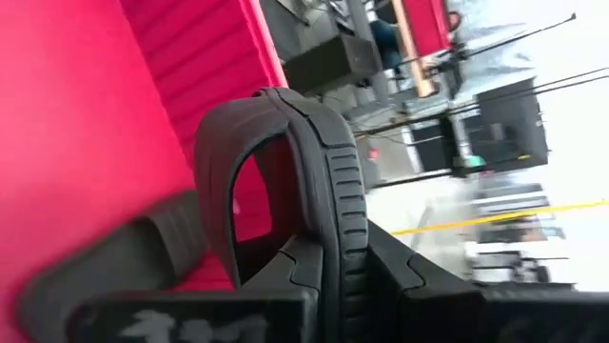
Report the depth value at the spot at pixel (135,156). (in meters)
The depth is 0.406 meters.
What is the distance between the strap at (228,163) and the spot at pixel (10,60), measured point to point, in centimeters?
roughly 35.4 centimeters
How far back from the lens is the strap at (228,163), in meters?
Depth: 0.118 meters.
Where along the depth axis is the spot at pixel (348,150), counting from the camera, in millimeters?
About 91 millimeters from the camera.
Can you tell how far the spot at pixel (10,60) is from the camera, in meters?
0.313 meters, roughly.
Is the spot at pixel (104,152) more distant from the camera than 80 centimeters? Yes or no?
no
